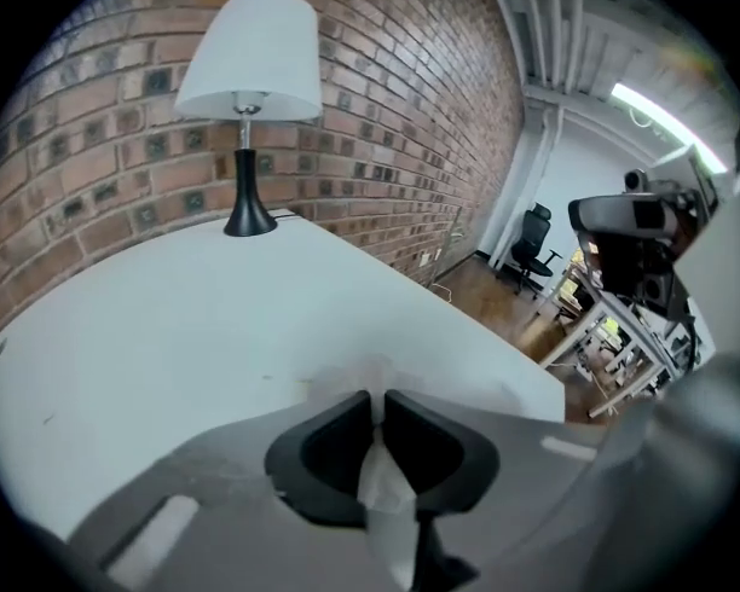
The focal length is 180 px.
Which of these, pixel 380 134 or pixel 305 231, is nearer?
pixel 305 231

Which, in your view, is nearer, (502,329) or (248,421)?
(248,421)

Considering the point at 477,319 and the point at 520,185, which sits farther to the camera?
the point at 520,185

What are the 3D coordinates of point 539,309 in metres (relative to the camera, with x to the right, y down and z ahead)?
(2.205, 0.171, 1.875)

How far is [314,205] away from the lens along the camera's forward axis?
0.467m

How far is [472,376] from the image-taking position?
0.135m

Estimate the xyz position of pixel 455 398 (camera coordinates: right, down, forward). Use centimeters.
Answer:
(6.3, 7.5, 11.8)

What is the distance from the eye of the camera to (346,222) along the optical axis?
1.911 ft

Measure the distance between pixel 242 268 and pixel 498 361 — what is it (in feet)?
0.971

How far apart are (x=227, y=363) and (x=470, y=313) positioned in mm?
1751

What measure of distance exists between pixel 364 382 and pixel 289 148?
48.1 centimetres

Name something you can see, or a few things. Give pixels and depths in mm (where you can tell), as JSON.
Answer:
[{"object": "brick wall", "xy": [389, 116]}, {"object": "tabletop", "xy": [160, 346]}, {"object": "white-shaded lamp", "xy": [250, 93]}, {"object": "office chair", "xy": [531, 236], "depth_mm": 1895}, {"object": "white tissue", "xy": [383, 491]}]

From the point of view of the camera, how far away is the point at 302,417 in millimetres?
92

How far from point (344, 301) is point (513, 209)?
3.053 metres

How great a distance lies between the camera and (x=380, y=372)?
13.3 centimetres

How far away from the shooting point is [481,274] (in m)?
2.226

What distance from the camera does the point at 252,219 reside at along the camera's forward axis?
0.851 feet

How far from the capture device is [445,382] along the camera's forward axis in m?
0.127
